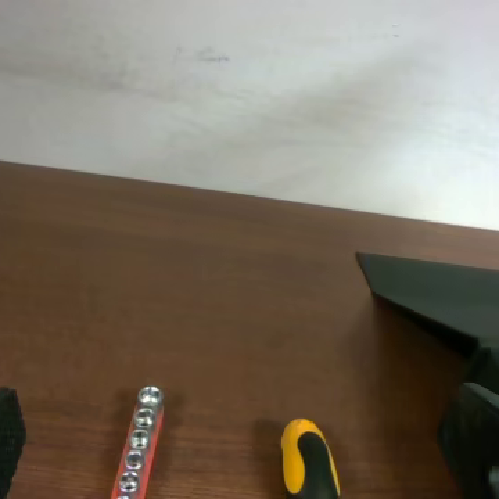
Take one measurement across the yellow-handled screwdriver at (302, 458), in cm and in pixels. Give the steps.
True span ≈ 2.7 cm
Opposite edges: (284, 460), (332, 457)
Span in the image = √((332 - 284)² + (460 - 457)²) = 48 px
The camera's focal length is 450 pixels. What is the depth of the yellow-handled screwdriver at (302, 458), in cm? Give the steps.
Distance from the camera = focal length × true span / span in the image = 450 × 2.7 / 48 = 25.3 cm
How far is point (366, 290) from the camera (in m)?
0.47
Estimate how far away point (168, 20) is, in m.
0.53
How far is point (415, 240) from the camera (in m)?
0.59
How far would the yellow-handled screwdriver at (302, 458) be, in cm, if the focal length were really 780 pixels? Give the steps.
Distance from the camera = focal length × true span / span in the image = 780 × 2.7 / 48 = 43.9 cm
